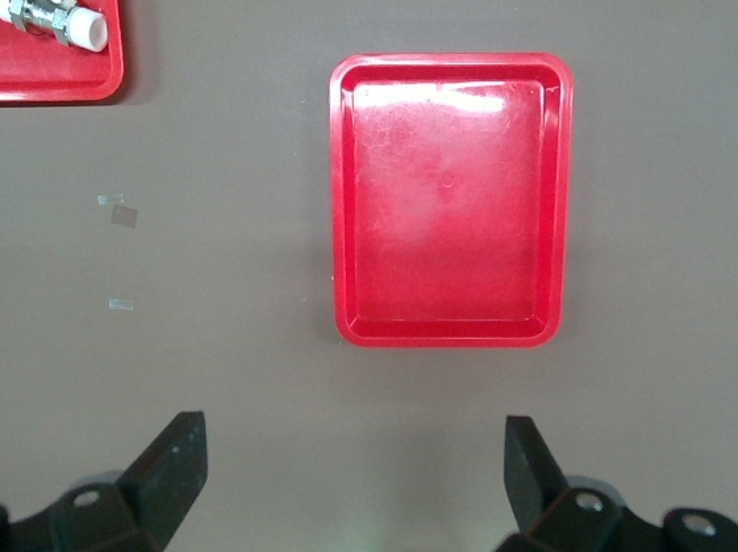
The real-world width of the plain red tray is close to 10.3 inches.
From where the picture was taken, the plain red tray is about 23.5 inches away.
